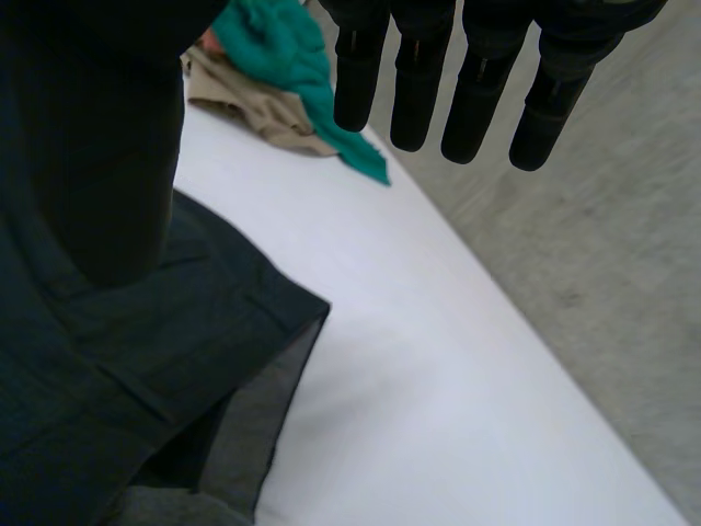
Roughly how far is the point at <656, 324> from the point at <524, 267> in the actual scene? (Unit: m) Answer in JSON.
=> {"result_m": 0.180}
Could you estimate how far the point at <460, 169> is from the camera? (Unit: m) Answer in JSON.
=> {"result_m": 0.709}
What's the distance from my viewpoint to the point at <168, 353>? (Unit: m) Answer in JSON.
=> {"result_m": 0.284}
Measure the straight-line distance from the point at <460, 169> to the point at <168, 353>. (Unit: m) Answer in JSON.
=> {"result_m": 0.563}
